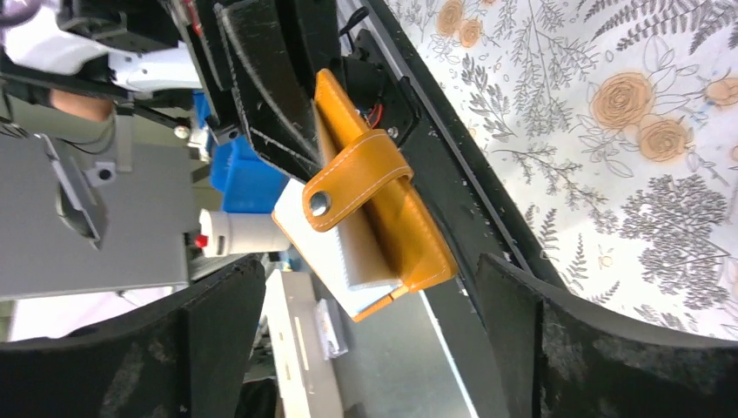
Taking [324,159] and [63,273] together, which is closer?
[324,159]

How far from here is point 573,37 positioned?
29.8 centimetres

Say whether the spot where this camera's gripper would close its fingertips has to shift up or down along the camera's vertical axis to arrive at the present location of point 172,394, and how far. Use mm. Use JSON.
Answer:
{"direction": "down", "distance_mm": 22}

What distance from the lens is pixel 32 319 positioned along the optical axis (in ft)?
8.23

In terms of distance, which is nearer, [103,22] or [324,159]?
[324,159]

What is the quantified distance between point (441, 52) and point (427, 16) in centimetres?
5.5

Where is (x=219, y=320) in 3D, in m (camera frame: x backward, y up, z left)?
(-0.106, -0.030, 0.043)

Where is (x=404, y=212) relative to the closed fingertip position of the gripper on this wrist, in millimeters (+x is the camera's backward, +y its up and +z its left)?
(-7, 18, -14)

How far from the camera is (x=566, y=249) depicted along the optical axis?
30.1 centimetres

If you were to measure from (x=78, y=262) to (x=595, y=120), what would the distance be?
2.37 metres

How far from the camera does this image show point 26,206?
1938mm

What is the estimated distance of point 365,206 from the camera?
0.17 m

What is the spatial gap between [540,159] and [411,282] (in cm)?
20.9

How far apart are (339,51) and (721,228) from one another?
0.24m

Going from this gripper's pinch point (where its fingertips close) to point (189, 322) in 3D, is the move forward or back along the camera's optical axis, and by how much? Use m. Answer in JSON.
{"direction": "back", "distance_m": 0.061}

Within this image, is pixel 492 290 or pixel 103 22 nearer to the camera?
pixel 492 290

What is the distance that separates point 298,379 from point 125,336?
57.9 cm

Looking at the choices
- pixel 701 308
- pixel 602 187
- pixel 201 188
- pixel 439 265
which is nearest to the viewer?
pixel 439 265

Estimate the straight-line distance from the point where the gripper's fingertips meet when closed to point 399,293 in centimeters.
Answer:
4.4

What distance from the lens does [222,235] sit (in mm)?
680

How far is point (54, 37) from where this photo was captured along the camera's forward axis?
321 mm

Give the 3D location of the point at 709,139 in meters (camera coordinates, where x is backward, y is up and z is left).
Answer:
(-0.228, 0.045, -0.207)

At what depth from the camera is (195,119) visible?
130.2cm

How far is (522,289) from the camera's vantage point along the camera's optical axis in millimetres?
105

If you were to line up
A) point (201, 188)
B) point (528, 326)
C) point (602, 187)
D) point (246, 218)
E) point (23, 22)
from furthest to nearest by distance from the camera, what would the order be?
point (201, 188) > point (246, 218) > point (23, 22) > point (602, 187) > point (528, 326)

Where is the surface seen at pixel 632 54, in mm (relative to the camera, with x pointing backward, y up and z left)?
(-263, 112, -183)

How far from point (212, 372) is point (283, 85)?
0.411ft
